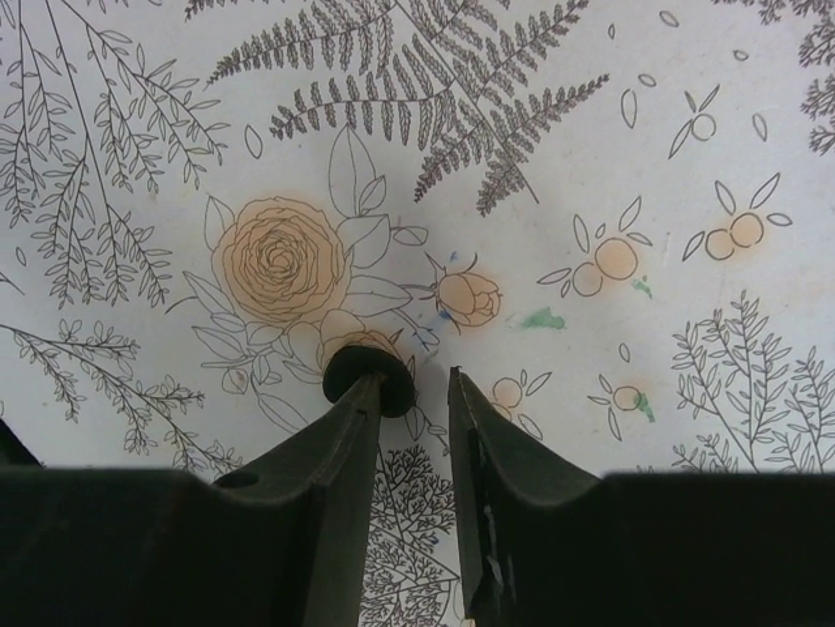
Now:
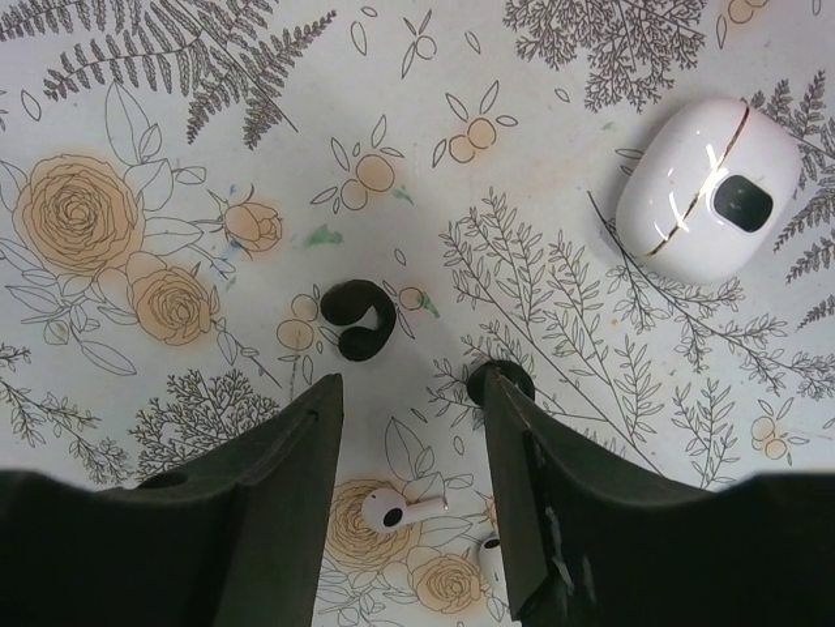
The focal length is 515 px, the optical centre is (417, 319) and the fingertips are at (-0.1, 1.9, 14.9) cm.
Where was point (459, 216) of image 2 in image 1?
[701, 317]
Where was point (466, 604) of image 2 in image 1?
out of view
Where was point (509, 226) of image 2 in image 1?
[755, 335]
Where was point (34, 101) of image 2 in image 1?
[257, 137]
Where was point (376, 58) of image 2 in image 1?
[644, 132]
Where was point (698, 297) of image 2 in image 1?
out of view
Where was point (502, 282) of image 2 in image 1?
[733, 395]
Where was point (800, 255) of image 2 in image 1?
out of view
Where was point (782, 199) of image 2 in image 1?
out of view
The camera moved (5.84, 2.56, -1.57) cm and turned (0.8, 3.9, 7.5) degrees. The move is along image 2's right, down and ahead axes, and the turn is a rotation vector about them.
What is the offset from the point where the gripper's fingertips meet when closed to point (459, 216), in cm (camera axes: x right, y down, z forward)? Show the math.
In image 1: (701, 317)
Lens distortion: small
Corrected for the turn = (701, 317) rotated by (-0.8, -3.9, -7.5) degrees = (655, 291)
Shift in x = 655 - 459 = 196 px
Pixels from centre = 655 - 417 = 238 px
Depth = (focal length * move right - pixels from centre * move ahead) / shift = (515 * 5.84 - 238 * (-1.57)) / 196 = (3007.6 - (-373.66)) / 196 = 3381.26 / 196 = 17.3 cm
Right of the camera = (x - centre x) * depth / focal length = (459 - 417) * 17.3 / 515 = 1.4 cm
Down from the camera = (y - centre y) * depth / focal length = (216 - 319) * 17.3 / 515 = -3.5 cm
From the fingertips = (right, down, depth) - fingertips = (1.4, -3.5, 17.3) - (-0.1, 1.9, 14.9) = (1.5, -5.4, 2.4) cm
If I closed now, would that point be between the fingertips? no
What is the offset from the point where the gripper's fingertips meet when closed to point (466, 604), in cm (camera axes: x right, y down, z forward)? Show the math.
In image 1: out of view, so can't triangulate
Depth ≈ 20.2 cm
Right of the camera = (x - centre x) * depth / focal length = (466 - 417) * 20.2 / 515 = 1.9 cm
Down from the camera = (y - centre y) * depth / focal length = (604 - 319) * 20.2 / 515 = 11.2 cm
From the fingertips = (right, down, depth) - fingertips = (1.9, 11.2, 20.2) - (-0.1, 1.9, 14.9) = (2.0, 9.3, 5.3) cm
If I closed now, would that point be between the fingertips? no
